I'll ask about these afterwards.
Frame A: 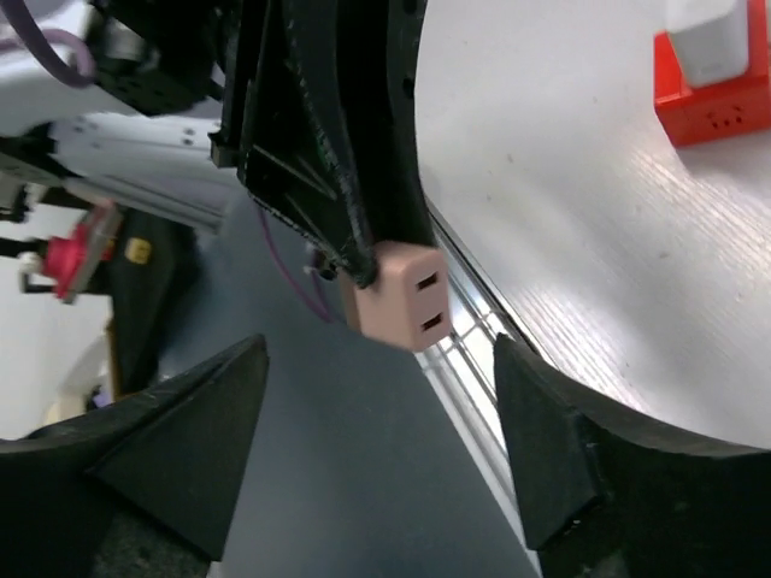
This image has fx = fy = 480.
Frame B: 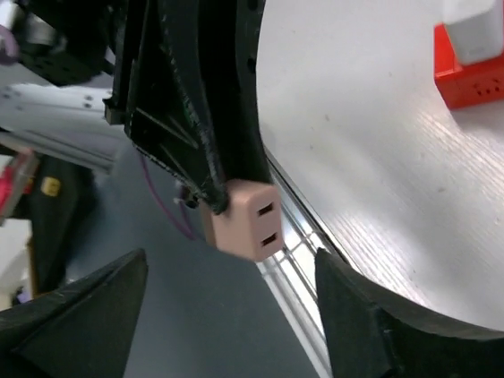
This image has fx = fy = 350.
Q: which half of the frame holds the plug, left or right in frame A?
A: right
